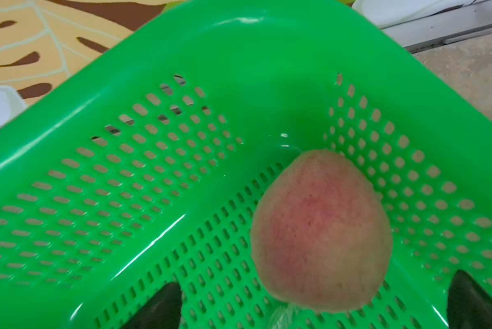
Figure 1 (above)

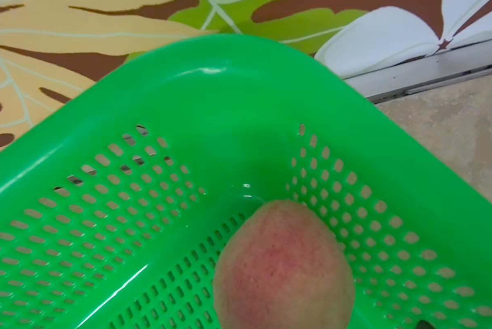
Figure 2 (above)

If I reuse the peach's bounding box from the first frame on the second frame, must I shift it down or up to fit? Down.
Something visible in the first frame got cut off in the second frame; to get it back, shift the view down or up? Down.
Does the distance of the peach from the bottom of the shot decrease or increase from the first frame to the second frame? Decrease.
